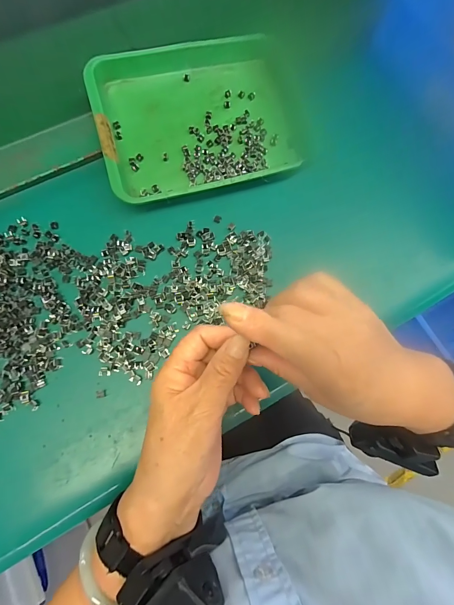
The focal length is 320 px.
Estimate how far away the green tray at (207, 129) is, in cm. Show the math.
Edges: (98, 136), (288, 94)
Physical size: about 20.3 cm
Apparent size = sqrt((288 - 98)^2 + (136 - 94)^2) = 195 px
Depth = focal length * physical size / apparent size = 320 * 20.3 / 195 = 33.3 cm
